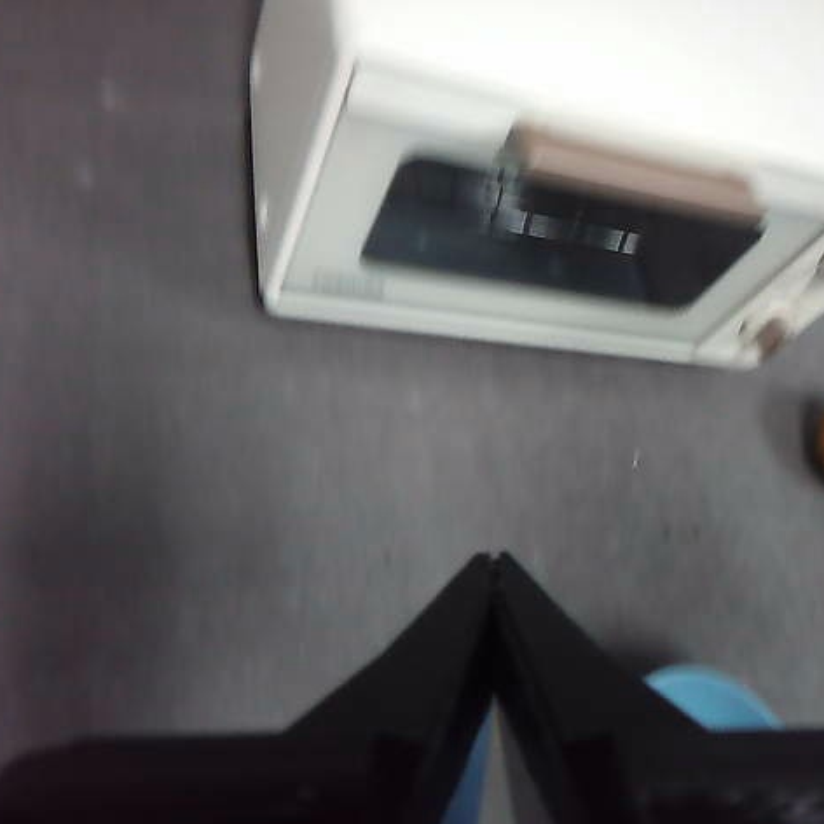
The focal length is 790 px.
can u tell if the oven at <585, 184> is left or right of gripper
right
Along the gripper's pointing direction, would the oven at <585, 184> lie beyond a 400 millimetres advance?
no
